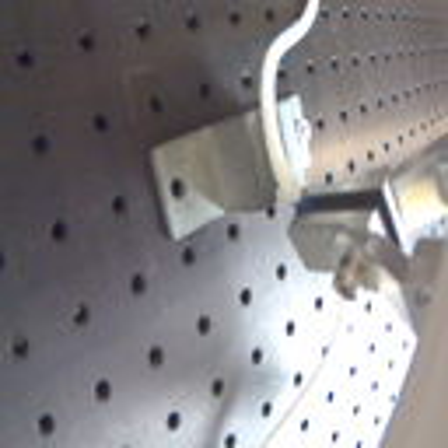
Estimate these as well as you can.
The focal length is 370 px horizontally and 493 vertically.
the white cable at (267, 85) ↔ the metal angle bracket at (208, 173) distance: 38 millimeters
